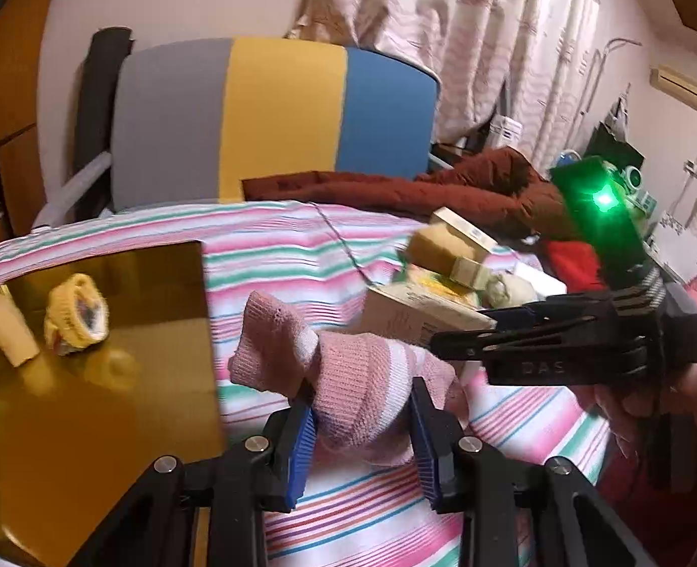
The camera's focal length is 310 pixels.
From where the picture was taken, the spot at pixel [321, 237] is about 42.1cm away.
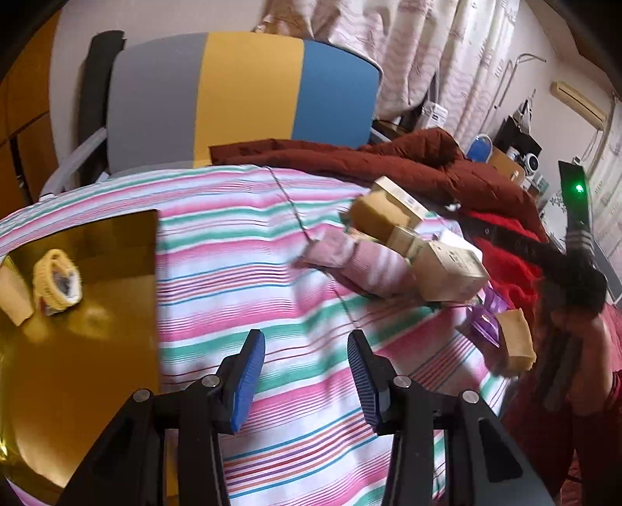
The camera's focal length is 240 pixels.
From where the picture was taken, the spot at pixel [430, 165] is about 52.4cm away.
